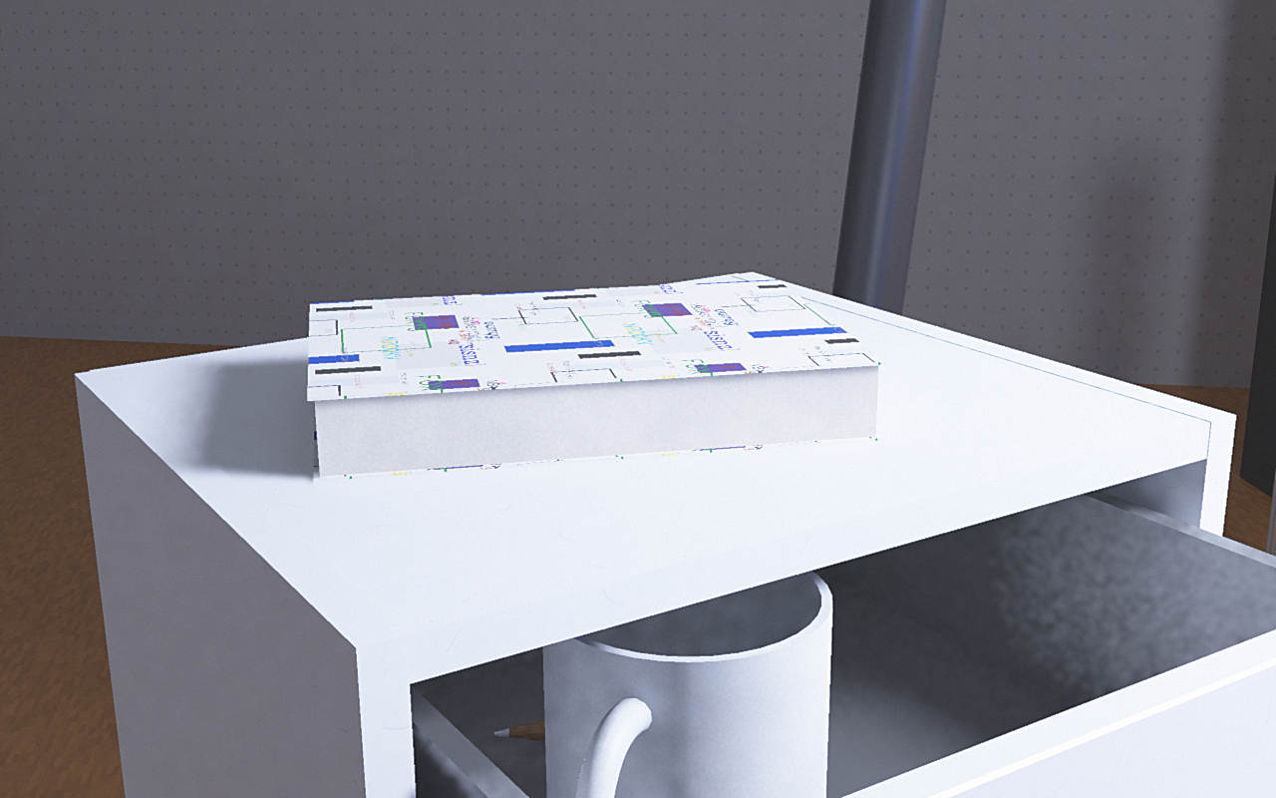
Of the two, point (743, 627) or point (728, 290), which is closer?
point (743, 627)

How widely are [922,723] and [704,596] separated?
0.181 m

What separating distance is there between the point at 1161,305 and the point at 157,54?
3034mm

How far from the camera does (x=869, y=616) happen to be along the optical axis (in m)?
0.640

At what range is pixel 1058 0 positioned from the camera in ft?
13.324

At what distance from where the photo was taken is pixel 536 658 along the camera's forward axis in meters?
0.602

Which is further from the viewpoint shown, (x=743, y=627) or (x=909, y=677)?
(x=909, y=677)

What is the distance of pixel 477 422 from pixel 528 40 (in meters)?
4.015

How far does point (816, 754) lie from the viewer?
0.438 m

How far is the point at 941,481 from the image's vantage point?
1.507 ft

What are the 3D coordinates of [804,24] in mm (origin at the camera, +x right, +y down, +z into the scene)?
(463, -1038, 4193)

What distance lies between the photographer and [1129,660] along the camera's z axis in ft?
1.766

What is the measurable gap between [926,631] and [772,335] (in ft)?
0.571

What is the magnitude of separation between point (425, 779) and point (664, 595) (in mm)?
78

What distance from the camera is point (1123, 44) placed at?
160.03 inches

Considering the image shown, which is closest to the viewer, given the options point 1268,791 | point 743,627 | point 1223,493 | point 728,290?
point 1268,791

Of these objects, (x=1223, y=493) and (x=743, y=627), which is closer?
(x=743, y=627)

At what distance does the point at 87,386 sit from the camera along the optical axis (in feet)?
1.836

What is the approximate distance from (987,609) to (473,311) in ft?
0.765

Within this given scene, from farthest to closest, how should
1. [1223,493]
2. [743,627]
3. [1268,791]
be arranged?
[1223,493], [743,627], [1268,791]

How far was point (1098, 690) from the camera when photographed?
1.816 feet

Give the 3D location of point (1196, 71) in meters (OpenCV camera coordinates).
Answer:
(1.498, -0.878, 4.053)

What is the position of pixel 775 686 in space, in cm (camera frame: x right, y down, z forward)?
(3.8, 7.9, 41.5)
